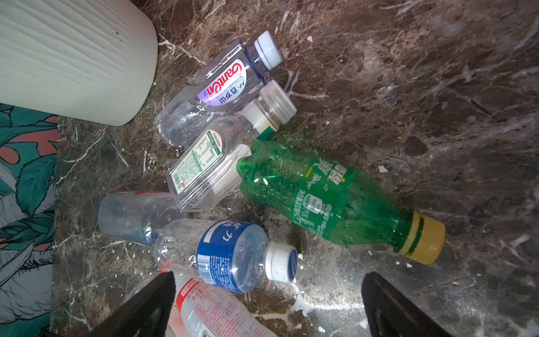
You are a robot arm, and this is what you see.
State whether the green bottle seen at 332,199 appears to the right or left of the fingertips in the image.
right

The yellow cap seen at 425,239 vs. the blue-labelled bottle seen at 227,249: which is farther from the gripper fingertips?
the yellow cap

